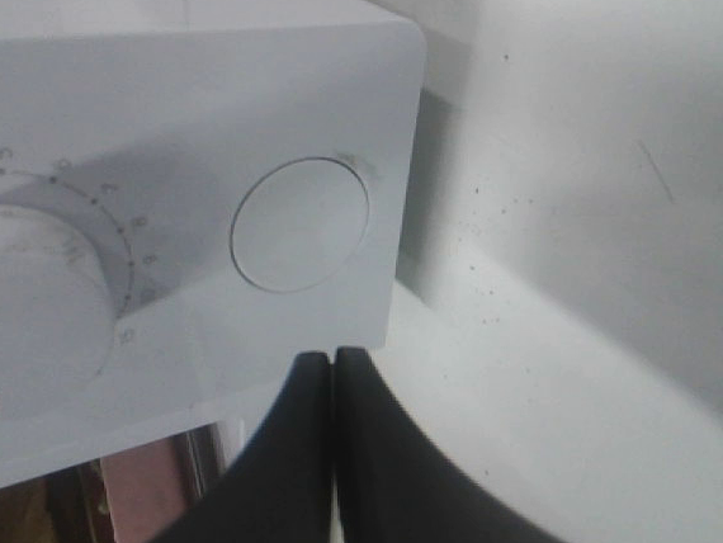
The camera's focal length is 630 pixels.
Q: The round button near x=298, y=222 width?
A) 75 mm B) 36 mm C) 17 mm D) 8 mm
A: B)
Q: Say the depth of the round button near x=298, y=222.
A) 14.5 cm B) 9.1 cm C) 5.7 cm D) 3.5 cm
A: A)
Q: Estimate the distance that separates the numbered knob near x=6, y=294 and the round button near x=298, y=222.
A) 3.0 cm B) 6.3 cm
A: B)
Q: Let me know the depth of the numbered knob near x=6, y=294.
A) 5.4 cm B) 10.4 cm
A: B)
